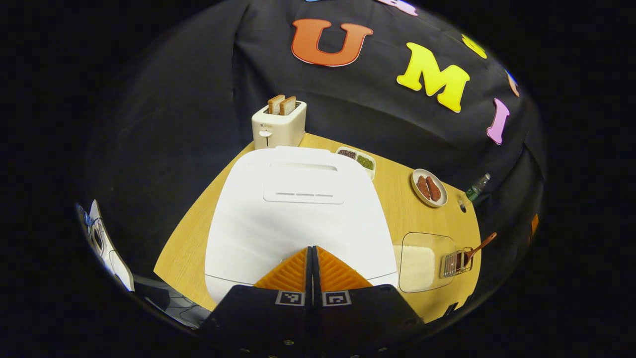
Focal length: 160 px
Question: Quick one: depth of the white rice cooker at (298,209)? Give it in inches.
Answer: 6.8 inches

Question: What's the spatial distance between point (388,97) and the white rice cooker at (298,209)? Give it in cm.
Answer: 56.5 centimetres

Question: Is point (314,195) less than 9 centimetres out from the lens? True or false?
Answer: False

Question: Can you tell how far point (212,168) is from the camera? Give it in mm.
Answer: 643 millimetres

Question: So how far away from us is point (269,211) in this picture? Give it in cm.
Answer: 16.5 centimetres

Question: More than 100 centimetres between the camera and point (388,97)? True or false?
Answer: False

